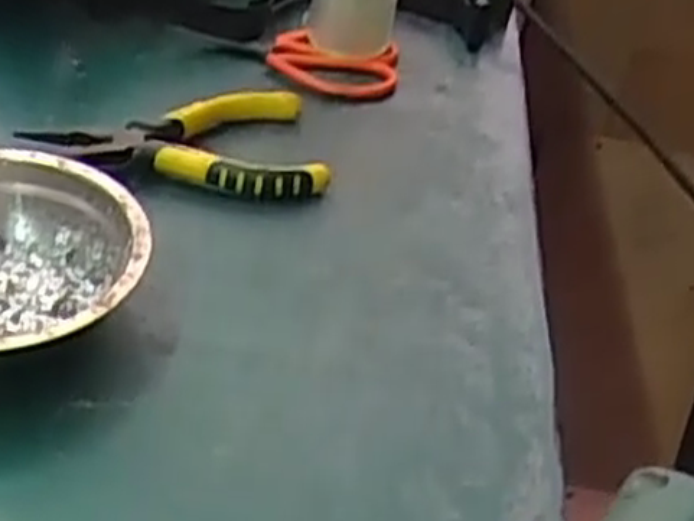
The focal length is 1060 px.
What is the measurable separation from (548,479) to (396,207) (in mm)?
168

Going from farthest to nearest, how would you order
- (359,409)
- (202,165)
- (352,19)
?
(352,19)
(202,165)
(359,409)

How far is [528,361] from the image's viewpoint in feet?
1.490

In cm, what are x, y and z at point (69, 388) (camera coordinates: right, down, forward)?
(-11.2, 5.2, 41.7)

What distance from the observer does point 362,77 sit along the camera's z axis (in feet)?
1.935

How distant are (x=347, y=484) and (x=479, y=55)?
31.1 centimetres

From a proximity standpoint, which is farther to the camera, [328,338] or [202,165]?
[202,165]

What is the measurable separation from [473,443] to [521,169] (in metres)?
0.184

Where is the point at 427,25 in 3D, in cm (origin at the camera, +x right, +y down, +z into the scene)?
(4.5, -13.5, 63.0)

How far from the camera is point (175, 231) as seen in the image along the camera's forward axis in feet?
1.620

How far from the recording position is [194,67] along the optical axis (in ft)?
2.011

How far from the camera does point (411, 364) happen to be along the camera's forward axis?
45.0 centimetres

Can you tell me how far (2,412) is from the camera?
40.2cm

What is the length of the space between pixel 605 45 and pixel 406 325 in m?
0.630

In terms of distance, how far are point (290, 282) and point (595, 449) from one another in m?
0.916

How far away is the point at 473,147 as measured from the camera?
56.5 cm

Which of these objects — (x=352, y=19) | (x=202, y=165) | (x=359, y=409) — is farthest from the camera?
(x=352, y=19)

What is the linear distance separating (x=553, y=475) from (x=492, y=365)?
61mm

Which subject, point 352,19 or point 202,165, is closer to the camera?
point 202,165

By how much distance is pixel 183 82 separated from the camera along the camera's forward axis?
61.7 centimetres

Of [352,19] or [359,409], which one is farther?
[352,19]

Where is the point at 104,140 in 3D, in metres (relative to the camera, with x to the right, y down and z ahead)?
(-0.119, -0.059, 0.515)

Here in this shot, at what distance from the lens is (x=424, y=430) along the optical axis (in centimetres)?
42.2
